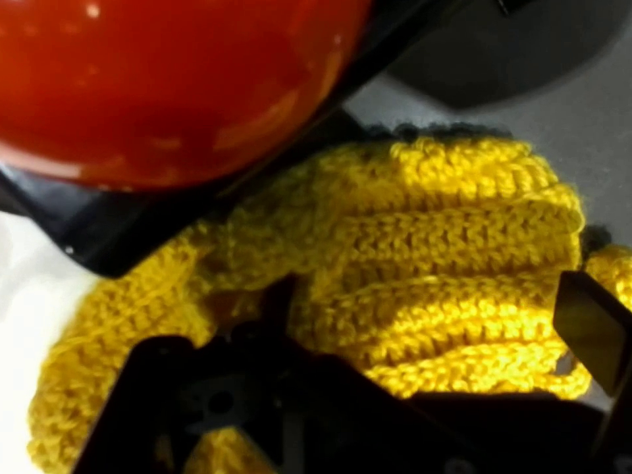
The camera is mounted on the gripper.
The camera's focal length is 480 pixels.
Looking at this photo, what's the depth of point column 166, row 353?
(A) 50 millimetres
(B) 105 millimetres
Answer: (B)
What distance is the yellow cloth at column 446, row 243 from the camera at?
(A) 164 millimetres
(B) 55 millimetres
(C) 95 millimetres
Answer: (A)
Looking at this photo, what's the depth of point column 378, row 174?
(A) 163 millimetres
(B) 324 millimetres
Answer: (A)
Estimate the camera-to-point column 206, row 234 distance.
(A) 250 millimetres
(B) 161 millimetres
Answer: (B)
